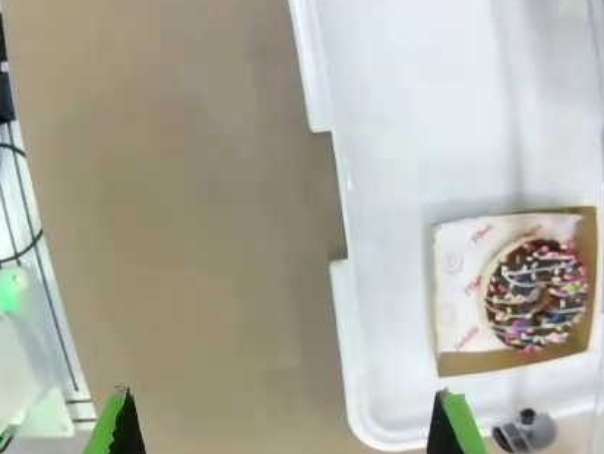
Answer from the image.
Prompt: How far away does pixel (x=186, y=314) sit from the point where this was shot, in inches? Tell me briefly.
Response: The camera sees pixel (x=186, y=314) at a depth of 17.1in.

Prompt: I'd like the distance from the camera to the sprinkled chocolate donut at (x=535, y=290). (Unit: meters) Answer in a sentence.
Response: The sprinkled chocolate donut at (x=535, y=290) has a depth from the camera of 0.387m.

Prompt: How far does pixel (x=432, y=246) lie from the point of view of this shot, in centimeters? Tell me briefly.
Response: Looking through the camera, pixel (x=432, y=246) is about 41.4cm away.

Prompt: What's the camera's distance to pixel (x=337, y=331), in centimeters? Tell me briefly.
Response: In this image, the depth of pixel (x=337, y=331) is roughly 43.8cm.

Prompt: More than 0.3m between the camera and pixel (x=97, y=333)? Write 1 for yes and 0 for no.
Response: 1

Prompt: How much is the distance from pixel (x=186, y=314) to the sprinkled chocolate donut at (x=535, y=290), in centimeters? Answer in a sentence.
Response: The Euclidean distance from pixel (x=186, y=314) to the sprinkled chocolate donut at (x=535, y=290) measures 28.7cm.

